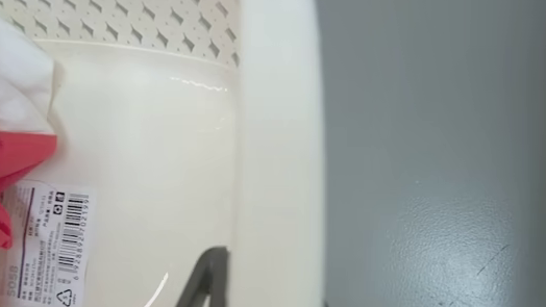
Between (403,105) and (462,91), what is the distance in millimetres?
26

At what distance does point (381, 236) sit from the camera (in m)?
0.231

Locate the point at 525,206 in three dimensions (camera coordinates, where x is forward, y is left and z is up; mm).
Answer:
(226, -109, -23)

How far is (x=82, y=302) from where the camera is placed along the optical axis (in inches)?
8.77

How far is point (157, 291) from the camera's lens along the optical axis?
22.2cm

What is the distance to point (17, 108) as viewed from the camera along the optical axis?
0.201 metres

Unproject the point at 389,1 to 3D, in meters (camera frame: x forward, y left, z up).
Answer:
(0.249, -0.053, 0.069)

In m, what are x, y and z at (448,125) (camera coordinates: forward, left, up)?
(0.236, -0.078, 0.012)

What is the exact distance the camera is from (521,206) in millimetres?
226

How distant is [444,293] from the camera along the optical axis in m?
0.223

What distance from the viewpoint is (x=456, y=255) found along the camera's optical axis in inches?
8.89

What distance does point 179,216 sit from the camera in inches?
8.90

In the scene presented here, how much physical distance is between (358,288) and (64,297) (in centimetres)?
13.6

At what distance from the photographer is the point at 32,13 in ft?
0.703

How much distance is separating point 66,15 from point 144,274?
11.6 cm

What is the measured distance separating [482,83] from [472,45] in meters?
0.018

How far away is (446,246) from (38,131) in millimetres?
183
